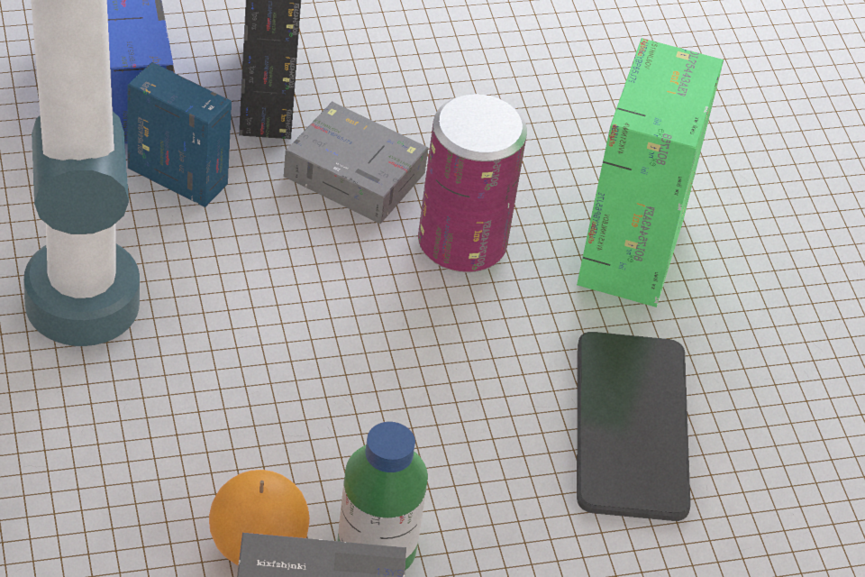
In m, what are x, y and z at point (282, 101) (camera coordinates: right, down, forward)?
(-0.112, -0.139, 1.745)

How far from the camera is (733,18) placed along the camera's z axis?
1921 millimetres

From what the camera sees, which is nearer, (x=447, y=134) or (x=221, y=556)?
(x=221, y=556)

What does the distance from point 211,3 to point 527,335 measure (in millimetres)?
413

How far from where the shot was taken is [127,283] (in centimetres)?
161.4

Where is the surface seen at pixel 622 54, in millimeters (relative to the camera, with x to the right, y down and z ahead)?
(152, -187, 1877)

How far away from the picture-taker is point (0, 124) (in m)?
1.755

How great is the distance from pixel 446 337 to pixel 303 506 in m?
0.219

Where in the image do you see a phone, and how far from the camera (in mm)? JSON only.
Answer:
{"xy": [632, 426], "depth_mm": 1606}

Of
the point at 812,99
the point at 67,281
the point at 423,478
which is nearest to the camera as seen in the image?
the point at 423,478

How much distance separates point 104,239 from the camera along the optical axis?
1568 mm

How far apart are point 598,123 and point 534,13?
13.3cm

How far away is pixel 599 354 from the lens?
1648mm

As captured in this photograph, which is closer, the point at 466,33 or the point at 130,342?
the point at 130,342

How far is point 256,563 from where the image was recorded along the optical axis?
131.6 cm

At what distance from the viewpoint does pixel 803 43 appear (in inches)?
75.11

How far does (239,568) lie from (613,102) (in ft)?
2.152

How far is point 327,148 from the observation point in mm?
1731
